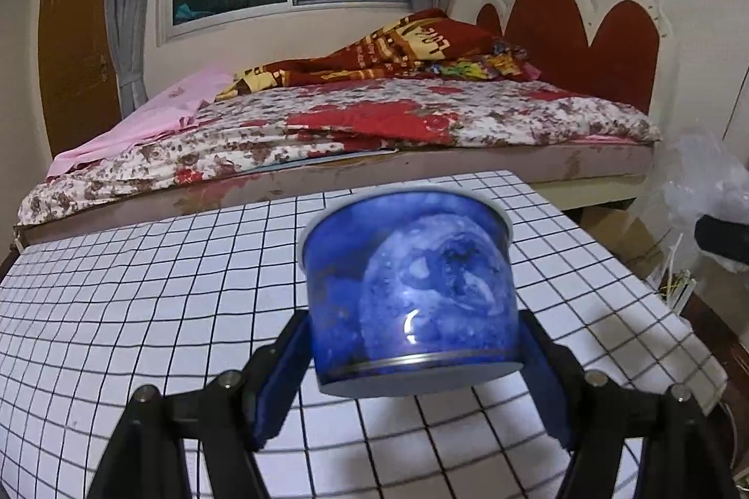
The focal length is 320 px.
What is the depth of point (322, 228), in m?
0.099
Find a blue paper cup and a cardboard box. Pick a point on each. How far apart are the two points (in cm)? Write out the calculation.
Blue paper cup: pixel (410, 283), depth ~ 8.2 cm
Cardboard box: pixel (620, 231), depth ~ 99.0 cm
Offset across the image ~ 75.9 cm
Depth offset = 99.0 - 8.2 = 90.8 cm
Distance = sqrt(offset across the image**2 + depth offset**2) = sqrt(75.9**2 + 90.8**2) = 118.3 cm
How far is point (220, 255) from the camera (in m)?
0.374
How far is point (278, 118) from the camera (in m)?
0.619
